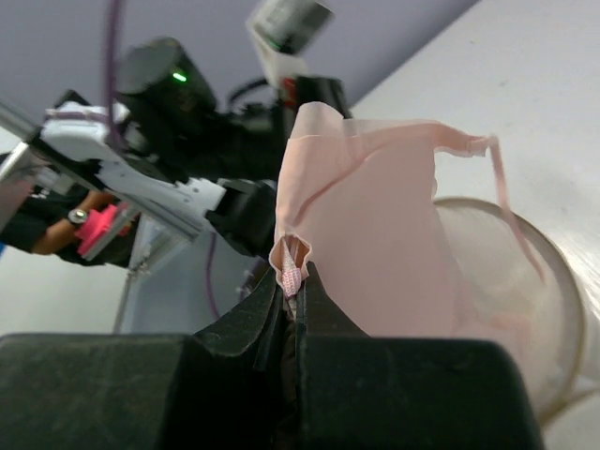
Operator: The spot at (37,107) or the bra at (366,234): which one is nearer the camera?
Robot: The bra at (366,234).
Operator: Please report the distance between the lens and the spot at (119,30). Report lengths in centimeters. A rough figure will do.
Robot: 59 cm.
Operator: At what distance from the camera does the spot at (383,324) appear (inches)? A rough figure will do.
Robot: 7 in.
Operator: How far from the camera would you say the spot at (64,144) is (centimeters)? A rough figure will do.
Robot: 45 cm.
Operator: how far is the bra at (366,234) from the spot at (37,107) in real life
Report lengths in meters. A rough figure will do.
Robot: 0.73 m.
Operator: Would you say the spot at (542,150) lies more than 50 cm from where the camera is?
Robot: No.
